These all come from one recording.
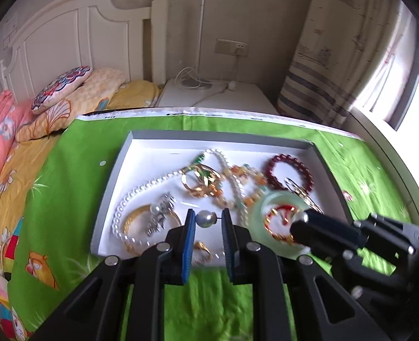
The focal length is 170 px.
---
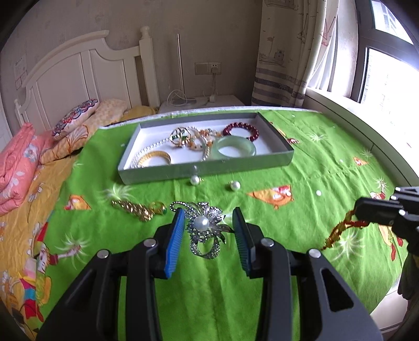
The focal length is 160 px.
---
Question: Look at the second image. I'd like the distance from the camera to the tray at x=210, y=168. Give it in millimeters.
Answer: 241 mm.

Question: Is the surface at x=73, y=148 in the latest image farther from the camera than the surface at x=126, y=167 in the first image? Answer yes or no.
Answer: Yes.

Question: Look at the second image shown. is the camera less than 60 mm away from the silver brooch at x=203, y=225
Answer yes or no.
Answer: No.

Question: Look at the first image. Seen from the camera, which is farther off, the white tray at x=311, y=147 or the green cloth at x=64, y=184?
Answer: The white tray.

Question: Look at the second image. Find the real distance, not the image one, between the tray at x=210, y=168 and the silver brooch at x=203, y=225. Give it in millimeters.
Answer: 140 mm.

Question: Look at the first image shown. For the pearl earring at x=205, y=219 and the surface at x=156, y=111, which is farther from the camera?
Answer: The surface at x=156, y=111.

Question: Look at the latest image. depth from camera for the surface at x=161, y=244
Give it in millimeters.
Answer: 78 mm.

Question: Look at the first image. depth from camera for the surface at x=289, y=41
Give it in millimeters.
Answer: 689 mm.

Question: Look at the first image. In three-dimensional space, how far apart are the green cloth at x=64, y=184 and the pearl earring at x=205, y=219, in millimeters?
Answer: 212 mm.

